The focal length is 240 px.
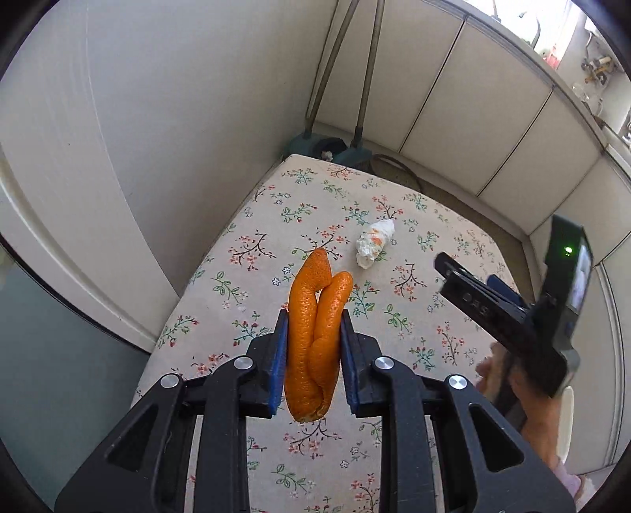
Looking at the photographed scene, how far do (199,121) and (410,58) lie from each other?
700 millimetres

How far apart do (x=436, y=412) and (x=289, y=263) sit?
23.7cm

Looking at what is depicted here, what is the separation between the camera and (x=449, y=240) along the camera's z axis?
0.36 meters

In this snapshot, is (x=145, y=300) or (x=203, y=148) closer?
(x=145, y=300)

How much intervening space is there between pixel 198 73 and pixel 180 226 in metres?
0.27

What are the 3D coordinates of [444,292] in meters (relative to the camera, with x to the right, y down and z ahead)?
(0.093, 0.025, 0.157)

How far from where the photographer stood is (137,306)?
174 mm

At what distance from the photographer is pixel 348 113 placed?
79.3 centimetres

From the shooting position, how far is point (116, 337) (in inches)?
5.99

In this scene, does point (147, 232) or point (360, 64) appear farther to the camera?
point (360, 64)

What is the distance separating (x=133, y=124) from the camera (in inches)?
7.52

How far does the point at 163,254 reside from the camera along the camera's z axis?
0.36 meters

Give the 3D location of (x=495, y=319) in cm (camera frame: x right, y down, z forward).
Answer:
(11.9, 4.1, 12.6)

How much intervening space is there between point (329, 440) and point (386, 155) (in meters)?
0.96

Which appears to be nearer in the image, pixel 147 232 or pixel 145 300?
pixel 145 300

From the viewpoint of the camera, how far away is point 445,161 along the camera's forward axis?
0.81 metres

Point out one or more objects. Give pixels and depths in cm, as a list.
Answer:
- crumpled tissue (375, 243): 28.4 cm
- orange peel (313, 336): 10.2 cm
- floral tablecloth (398, 315): 27.9 cm

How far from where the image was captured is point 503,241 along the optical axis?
2.920ft
